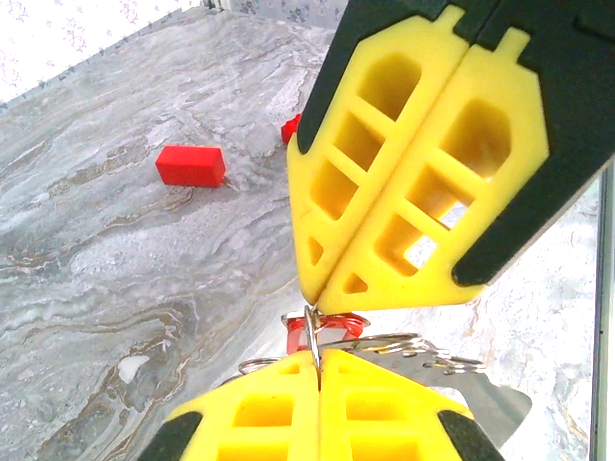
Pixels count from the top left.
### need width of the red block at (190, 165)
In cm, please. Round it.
4 centimeters wide.

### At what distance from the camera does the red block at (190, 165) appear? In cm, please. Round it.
Somewhere near 37 centimeters.

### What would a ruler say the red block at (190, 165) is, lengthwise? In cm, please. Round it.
About 7 centimeters.

